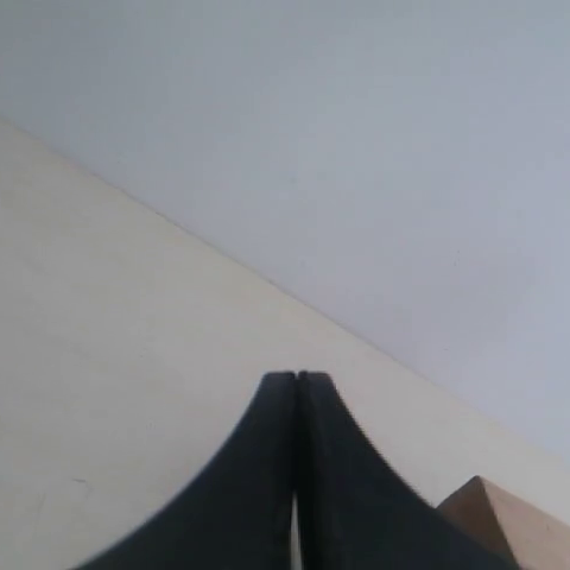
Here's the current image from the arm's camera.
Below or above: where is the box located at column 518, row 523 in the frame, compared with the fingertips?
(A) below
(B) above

(A)

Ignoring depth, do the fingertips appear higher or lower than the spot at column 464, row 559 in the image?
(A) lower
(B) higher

(B)

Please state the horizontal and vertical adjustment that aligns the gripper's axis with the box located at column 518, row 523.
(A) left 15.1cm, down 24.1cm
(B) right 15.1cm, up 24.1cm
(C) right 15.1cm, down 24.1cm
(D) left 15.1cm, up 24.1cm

(C)

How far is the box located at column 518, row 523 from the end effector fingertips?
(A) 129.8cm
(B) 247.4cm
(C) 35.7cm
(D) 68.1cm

(C)

